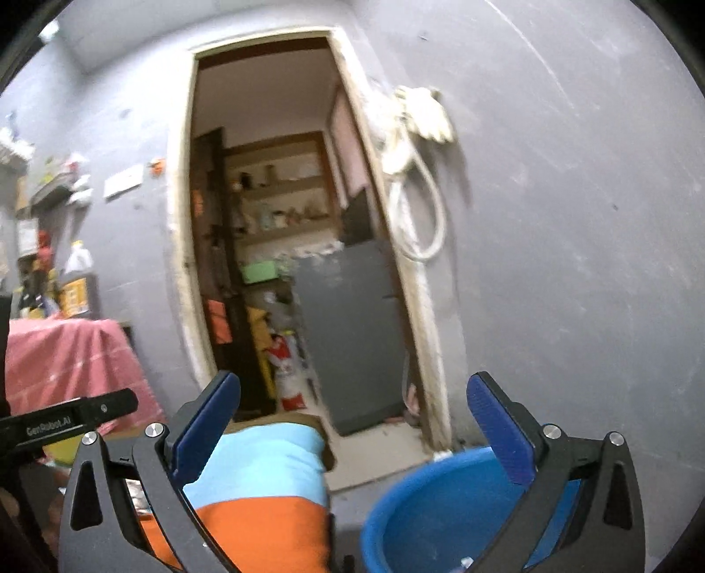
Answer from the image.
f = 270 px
**Question:** Where along the depth axis is the surface at <309, 438>, counting from the camera?
**Answer:** Its depth is about 11.3 in.

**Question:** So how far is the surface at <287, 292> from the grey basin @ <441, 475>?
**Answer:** I don't see the grey basin anywhere in the frame.

